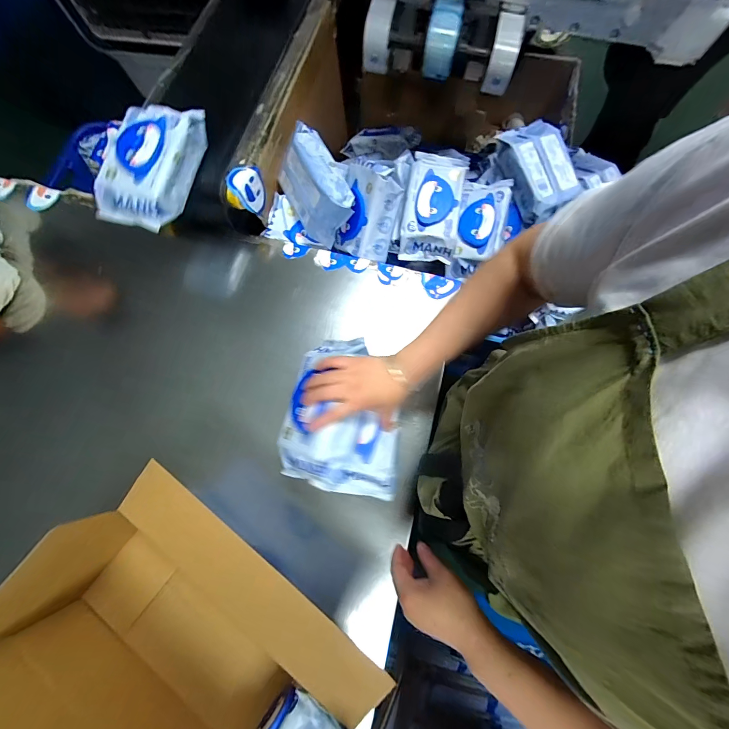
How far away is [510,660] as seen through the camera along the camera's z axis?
324 millimetres

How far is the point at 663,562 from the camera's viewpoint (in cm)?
15.7

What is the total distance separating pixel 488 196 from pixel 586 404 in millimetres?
637

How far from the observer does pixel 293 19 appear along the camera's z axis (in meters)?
0.827

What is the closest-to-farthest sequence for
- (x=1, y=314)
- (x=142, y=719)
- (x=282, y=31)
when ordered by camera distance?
1. (x=142, y=719)
2. (x=1, y=314)
3. (x=282, y=31)

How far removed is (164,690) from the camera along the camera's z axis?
49.6 centimetres

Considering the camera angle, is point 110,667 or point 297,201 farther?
point 297,201

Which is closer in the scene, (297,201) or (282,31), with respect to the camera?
(297,201)

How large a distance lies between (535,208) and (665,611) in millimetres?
707

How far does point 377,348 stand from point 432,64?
53.4 cm

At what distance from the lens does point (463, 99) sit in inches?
41.54

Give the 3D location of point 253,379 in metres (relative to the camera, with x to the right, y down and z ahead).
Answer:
(-0.221, 0.030, 0.660)

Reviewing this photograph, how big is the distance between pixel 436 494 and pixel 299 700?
0.309 m

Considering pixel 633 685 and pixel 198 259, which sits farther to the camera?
pixel 198 259

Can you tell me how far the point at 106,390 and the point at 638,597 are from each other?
3.316 ft

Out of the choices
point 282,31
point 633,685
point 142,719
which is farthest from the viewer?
point 282,31

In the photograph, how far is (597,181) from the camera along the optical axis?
2.549 ft

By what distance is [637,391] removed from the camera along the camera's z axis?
168mm

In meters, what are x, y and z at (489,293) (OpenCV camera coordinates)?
(0.141, -0.080, 0.375)

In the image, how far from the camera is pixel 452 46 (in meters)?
0.597

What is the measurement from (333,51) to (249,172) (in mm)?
562

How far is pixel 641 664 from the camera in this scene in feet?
0.518

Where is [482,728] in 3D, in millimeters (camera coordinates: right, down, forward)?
(179, 552, 505)
